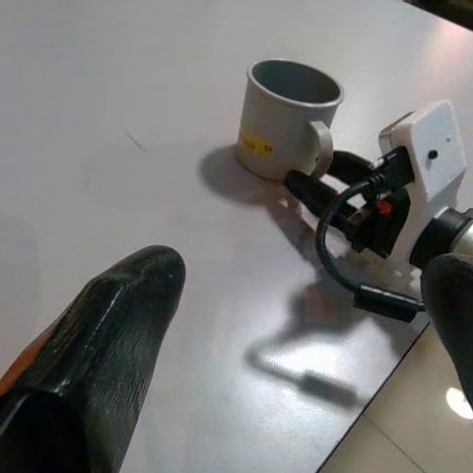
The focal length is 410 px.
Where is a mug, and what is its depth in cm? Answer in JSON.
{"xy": [285, 118], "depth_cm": 31.1}
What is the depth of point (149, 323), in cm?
8.1
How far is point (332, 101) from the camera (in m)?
0.311
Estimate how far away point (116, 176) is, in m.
0.326
